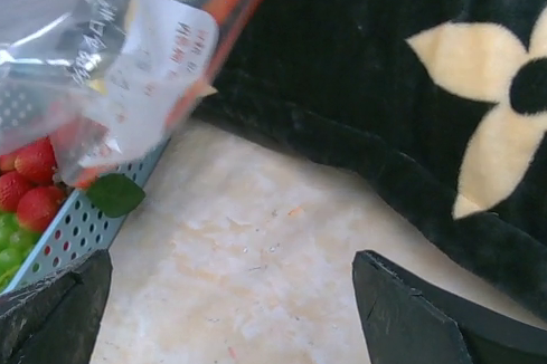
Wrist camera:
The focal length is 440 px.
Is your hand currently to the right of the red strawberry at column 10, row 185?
yes
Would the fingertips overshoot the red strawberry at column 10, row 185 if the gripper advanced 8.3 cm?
no
